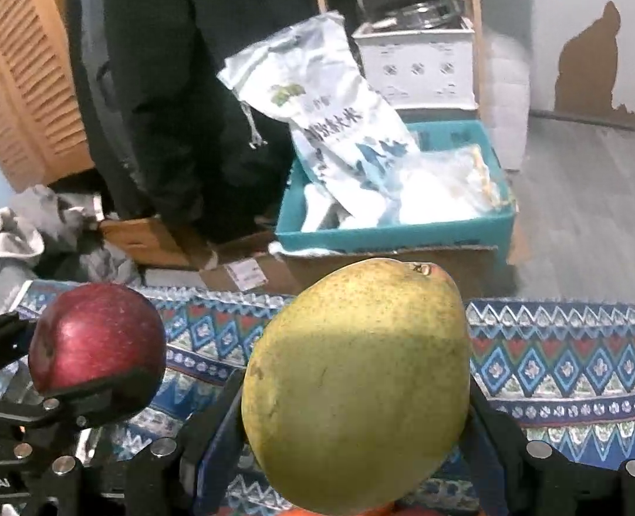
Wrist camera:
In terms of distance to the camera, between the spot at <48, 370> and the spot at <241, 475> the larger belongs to the spot at <241, 475>.
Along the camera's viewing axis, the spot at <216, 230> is 0.964m out.
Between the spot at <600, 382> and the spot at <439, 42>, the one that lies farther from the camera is the spot at <439, 42>.
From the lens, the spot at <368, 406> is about 0.071m away.
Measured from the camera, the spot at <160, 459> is 0.069m away.
